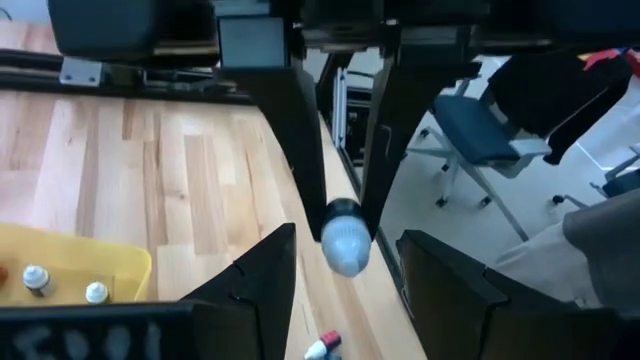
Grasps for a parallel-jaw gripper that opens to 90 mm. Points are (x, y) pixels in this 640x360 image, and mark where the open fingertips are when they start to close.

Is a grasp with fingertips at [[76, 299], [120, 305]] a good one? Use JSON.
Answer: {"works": true}

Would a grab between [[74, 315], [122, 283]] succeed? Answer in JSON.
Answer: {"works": true}

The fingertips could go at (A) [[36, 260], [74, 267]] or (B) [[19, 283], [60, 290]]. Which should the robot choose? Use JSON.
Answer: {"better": "B", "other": "slips"}

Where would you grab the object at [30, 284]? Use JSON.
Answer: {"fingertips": [[18, 280], [65, 287]]}

